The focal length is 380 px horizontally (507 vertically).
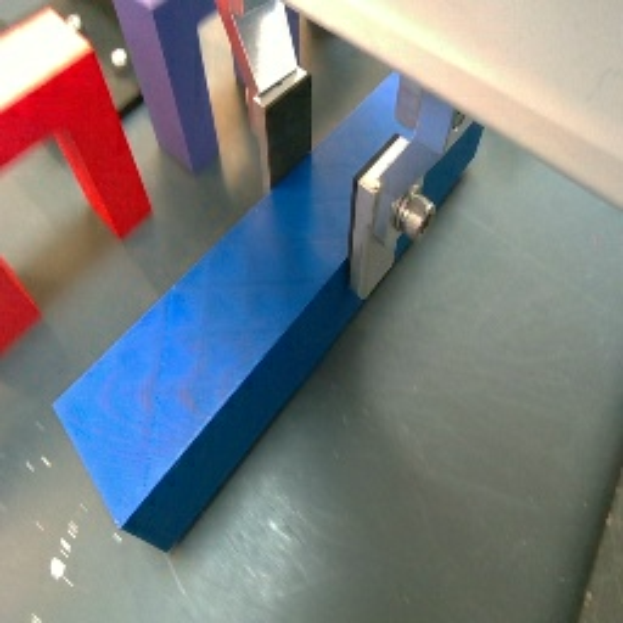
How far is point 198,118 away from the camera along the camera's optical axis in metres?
0.192

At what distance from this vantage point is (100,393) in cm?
10.9

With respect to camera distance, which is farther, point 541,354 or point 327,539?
point 541,354

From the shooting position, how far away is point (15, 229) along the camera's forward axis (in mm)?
192

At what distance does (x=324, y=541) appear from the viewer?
0.132 m

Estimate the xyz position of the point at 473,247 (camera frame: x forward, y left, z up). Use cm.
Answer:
(18.4, -8.2, 2.4)

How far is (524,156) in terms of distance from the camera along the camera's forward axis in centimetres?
21.0

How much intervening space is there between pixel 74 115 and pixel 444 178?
15.8 cm

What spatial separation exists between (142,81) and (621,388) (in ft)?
0.789

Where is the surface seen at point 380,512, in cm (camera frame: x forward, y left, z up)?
(13.6, -2.7, -5.4)

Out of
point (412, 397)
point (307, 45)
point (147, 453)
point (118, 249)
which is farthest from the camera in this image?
point (307, 45)

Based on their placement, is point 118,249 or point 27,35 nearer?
point 27,35

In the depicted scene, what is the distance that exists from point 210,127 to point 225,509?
0.144 metres

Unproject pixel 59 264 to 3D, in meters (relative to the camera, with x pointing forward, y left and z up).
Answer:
(0.183, 0.119, 0.017)

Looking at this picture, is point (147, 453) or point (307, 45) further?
point (307, 45)

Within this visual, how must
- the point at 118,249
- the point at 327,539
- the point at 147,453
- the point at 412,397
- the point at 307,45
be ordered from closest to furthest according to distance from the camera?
the point at 147,453, the point at 327,539, the point at 412,397, the point at 118,249, the point at 307,45

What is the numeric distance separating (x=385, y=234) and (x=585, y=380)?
0.353ft

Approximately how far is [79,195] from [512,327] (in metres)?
0.221

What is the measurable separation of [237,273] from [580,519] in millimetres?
137

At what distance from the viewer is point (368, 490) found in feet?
0.456

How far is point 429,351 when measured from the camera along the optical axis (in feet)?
0.530

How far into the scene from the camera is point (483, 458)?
143 mm

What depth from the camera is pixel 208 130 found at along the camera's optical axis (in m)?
0.200
